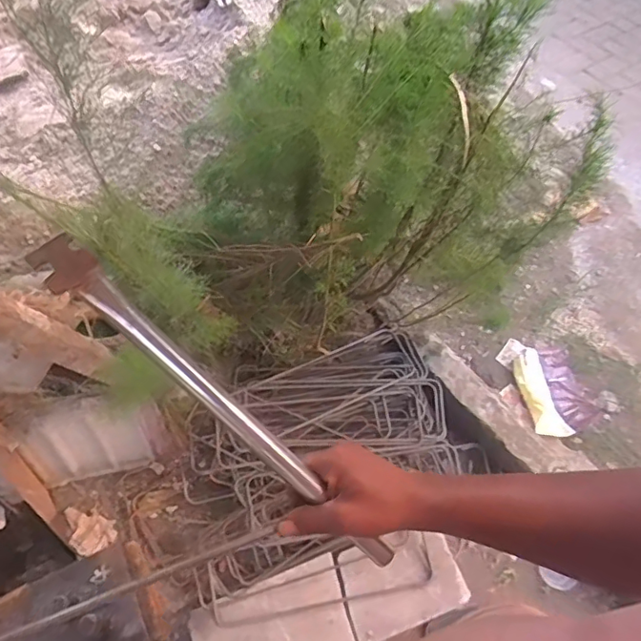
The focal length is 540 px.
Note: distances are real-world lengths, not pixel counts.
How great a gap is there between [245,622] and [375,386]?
1.977 ft

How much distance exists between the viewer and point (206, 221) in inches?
47.45

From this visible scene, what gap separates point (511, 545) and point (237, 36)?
4.108 ft

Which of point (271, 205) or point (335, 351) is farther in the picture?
point (335, 351)

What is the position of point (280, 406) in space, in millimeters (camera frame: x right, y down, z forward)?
(-97, 211, 1314)

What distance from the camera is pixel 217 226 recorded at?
1.22m

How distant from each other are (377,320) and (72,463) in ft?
2.75

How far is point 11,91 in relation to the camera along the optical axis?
138.5cm

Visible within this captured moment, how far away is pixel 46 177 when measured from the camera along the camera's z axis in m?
1.23

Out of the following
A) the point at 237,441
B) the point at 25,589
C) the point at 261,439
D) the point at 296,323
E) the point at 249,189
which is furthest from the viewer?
the point at 296,323

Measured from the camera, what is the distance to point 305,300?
137.3cm

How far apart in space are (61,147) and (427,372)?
41.29 inches

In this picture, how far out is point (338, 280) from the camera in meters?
1.37

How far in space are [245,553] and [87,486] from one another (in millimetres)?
451

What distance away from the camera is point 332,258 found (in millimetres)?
1333

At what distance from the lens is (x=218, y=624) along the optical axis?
115.3 centimetres

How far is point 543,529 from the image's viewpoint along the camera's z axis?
0.42 meters

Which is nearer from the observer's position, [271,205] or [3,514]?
[271,205]

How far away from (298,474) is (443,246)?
4.184 ft

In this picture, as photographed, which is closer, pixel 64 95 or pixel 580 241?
pixel 64 95

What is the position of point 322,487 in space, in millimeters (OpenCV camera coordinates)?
(2, 141, 453)

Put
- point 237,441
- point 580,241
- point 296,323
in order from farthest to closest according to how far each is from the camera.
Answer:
point 580,241
point 296,323
point 237,441

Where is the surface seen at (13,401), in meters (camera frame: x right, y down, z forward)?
(-0.573, 0.151, 1.003)
